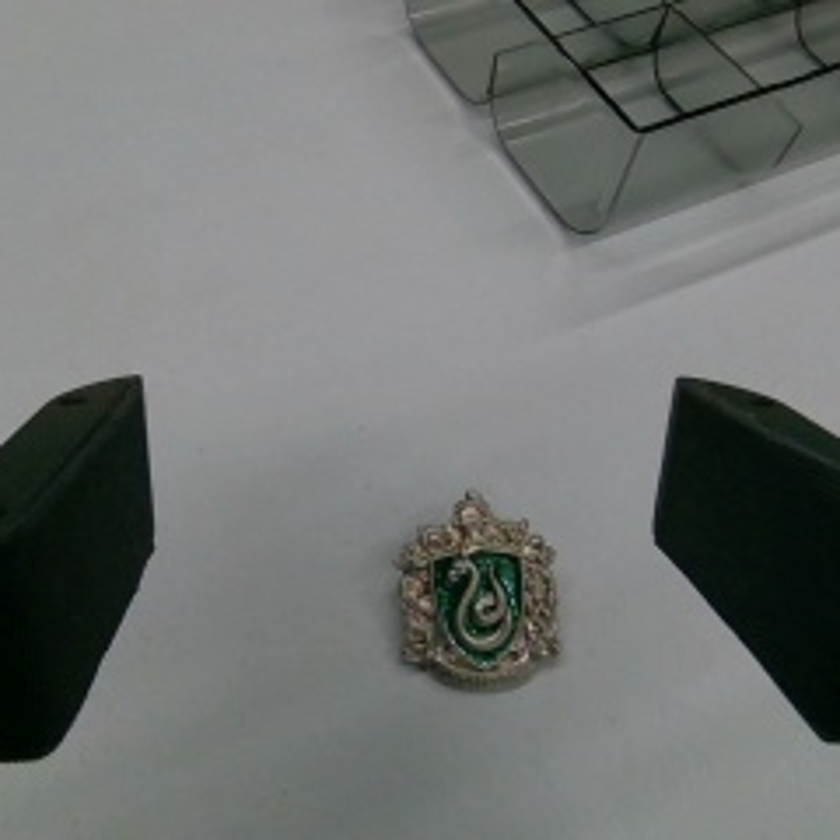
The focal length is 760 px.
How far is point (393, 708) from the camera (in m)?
0.157
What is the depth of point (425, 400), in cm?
19.3
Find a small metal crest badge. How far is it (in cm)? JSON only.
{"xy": [477, 589], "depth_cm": 15.9}
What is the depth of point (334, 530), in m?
0.177
